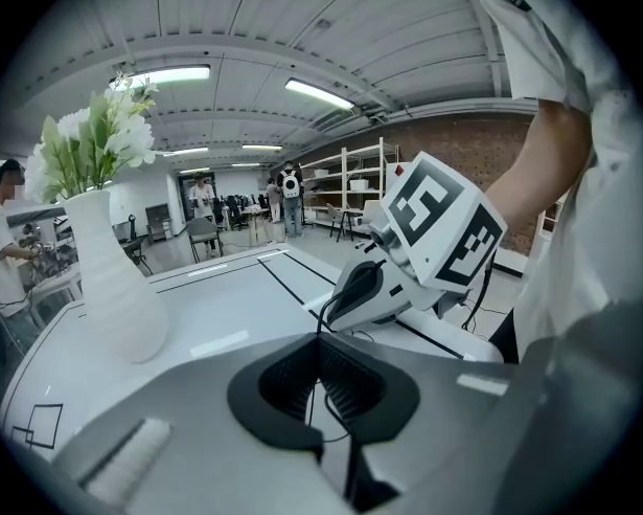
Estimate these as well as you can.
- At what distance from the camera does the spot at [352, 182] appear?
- Depth: 322.0 centimeters.
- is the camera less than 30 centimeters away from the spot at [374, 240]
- yes
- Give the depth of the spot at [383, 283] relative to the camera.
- About 14.6 centimeters.
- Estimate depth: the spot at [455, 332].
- I'd say 16.7 centimeters.
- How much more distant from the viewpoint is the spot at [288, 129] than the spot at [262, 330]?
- 323.6 centimeters.
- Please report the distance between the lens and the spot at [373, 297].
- It's 14.8 centimeters away.
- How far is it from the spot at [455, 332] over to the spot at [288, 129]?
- 490.8 centimeters
